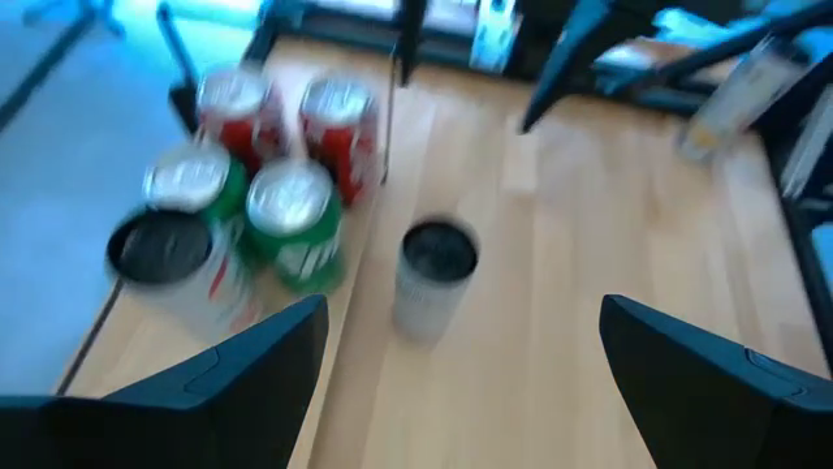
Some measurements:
Query: Which side edge of the frame is the green can @ (195, 180) closest to: right or left?
Result: Left
Query: Nudging the red Coca-Cola can @ (238, 95) so it sits further from the image's vertical centre line means moving it which way, left or right?
Result: Left
Query: Which edge of the image, right or left, is the gripper closer to than the green can @ (195, 180) is?
Result: Right
